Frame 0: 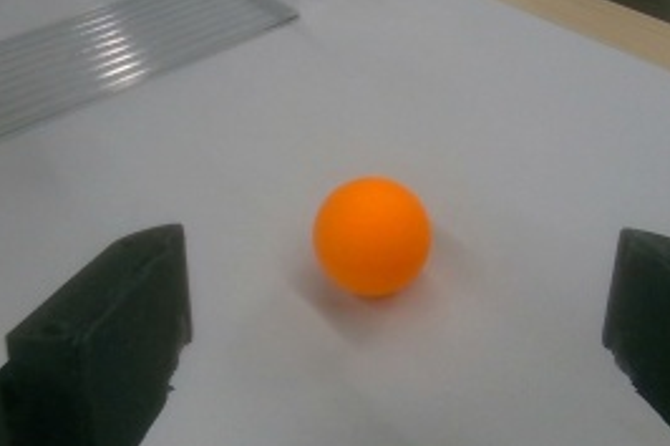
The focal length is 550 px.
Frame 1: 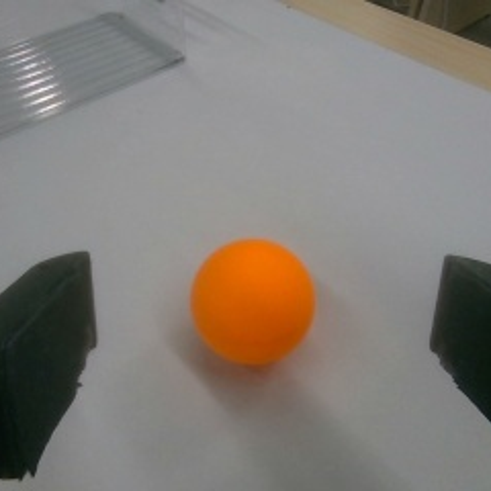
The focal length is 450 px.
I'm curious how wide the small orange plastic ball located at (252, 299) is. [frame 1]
0.038m.
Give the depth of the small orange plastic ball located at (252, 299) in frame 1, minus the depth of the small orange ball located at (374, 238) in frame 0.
-0.042m.
